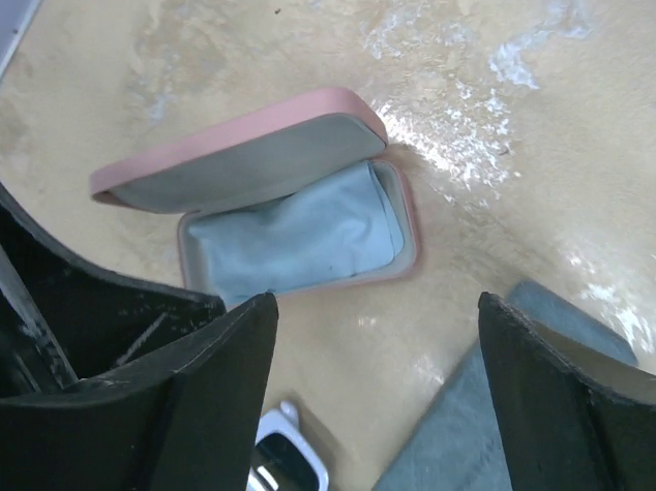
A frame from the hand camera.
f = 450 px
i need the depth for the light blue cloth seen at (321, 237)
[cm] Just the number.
27.9

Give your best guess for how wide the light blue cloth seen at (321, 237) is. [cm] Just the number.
5.6

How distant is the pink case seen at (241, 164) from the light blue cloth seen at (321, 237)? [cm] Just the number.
6.8

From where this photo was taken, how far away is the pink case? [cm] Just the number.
23.6

